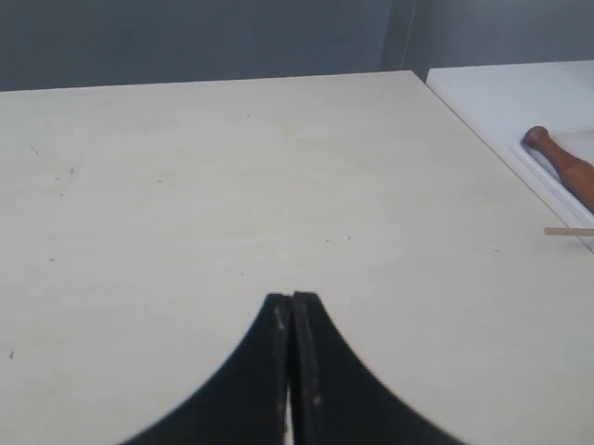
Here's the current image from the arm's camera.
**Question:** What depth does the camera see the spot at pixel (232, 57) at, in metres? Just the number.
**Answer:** 0.868

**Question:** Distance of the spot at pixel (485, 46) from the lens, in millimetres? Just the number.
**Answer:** 1019

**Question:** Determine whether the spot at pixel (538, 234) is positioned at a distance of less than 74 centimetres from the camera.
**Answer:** Yep

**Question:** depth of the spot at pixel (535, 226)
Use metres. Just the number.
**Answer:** 0.426

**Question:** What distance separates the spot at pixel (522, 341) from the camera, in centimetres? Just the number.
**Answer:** 33.0

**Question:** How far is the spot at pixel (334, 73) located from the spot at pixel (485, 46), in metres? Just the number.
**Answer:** 0.350

